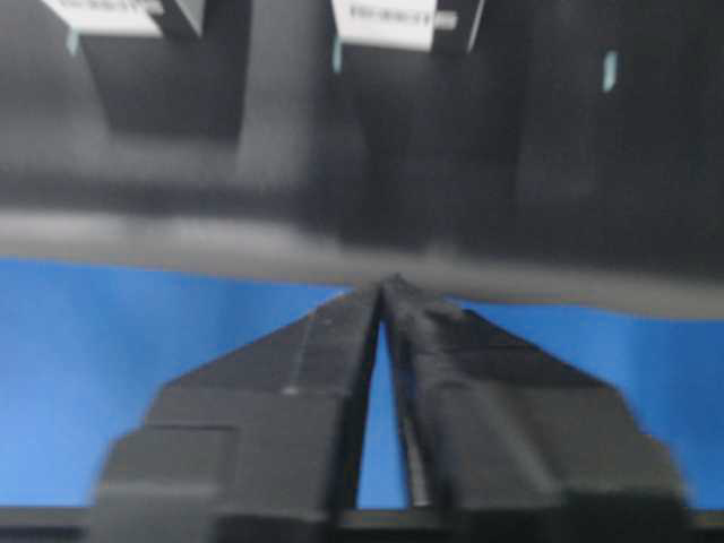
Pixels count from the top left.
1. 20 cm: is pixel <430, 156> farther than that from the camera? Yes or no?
Yes
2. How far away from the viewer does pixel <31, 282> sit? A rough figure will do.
Approx. 27 cm
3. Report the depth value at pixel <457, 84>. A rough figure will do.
Approx. 26 cm
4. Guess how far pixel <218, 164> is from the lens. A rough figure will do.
Approx. 27 cm
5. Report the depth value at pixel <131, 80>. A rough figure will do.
Approx. 27 cm
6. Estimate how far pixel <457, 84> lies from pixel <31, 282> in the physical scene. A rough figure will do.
Approx. 17 cm
